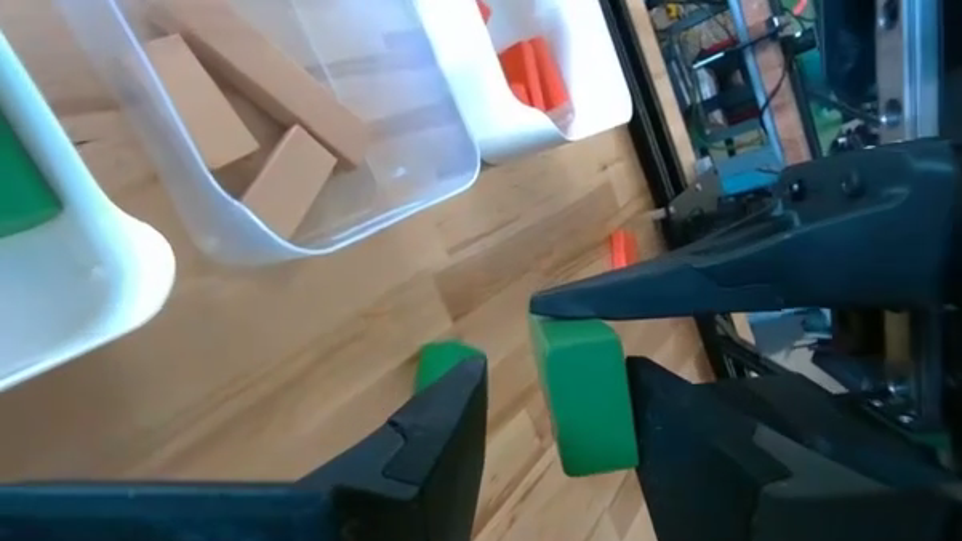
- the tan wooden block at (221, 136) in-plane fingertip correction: 6.1in left, 1.6in up.
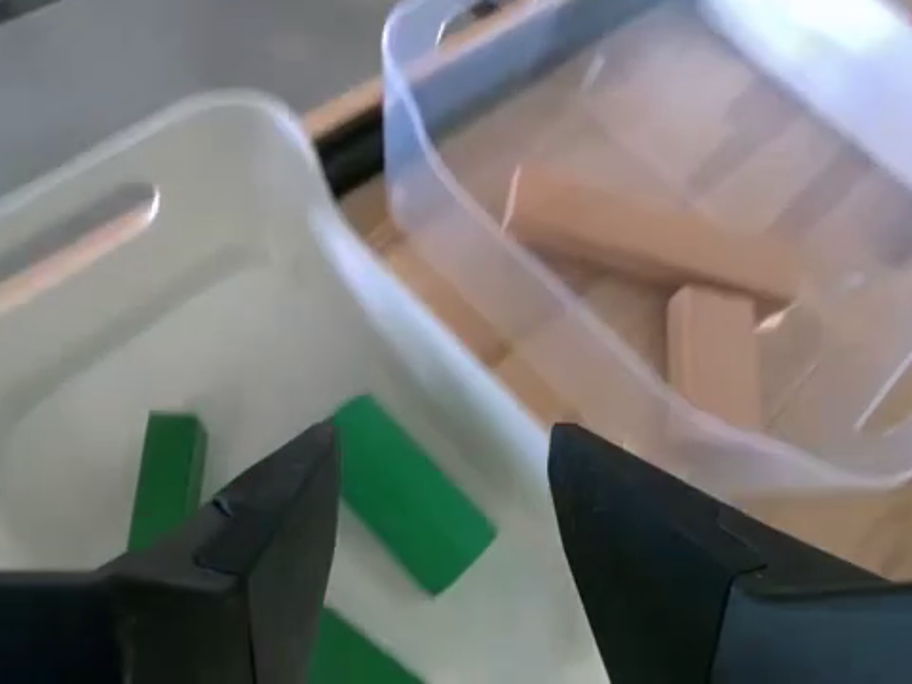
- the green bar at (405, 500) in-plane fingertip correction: 0.3in left, 2.2in down.
